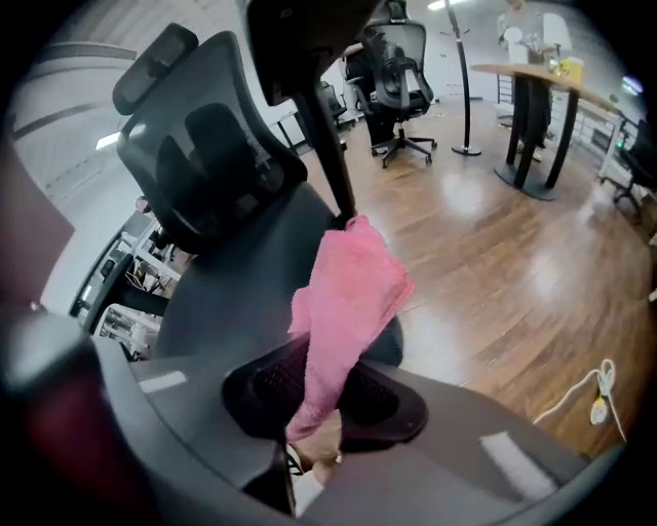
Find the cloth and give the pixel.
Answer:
(344,303)

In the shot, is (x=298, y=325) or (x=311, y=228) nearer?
(x=298, y=325)

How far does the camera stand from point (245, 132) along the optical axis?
27.1 cm

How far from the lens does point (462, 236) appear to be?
1.978 ft

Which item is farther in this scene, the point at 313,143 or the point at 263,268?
the point at 263,268

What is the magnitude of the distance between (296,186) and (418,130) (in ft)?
7.062

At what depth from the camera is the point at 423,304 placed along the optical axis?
0.530 meters

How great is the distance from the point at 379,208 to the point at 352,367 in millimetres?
976

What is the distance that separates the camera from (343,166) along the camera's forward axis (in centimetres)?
19.9

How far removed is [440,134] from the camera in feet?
4.061

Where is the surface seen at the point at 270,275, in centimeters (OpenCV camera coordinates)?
(-7.7, 2.1, 19.4)

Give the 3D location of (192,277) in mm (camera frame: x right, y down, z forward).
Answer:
(-365, 49, 331)

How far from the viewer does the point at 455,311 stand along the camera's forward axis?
464mm

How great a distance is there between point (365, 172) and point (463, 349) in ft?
4.577

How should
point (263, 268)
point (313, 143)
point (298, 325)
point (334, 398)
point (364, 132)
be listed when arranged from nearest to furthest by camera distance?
point (334, 398) < point (298, 325) < point (313, 143) < point (263, 268) < point (364, 132)

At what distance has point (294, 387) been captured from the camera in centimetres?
7.4

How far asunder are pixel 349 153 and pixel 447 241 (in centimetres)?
161.1

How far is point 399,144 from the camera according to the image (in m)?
1.111
